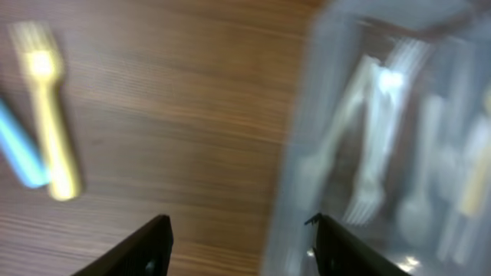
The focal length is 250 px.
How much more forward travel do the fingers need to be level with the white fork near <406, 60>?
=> 201 mm
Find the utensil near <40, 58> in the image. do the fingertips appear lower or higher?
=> Lower
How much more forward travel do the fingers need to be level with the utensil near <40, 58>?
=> 161 mm
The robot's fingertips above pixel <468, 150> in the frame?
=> No
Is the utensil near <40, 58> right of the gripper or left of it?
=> Left
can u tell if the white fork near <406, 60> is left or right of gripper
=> Right
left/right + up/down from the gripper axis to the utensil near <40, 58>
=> Left by 186 mm; up by 39 mm
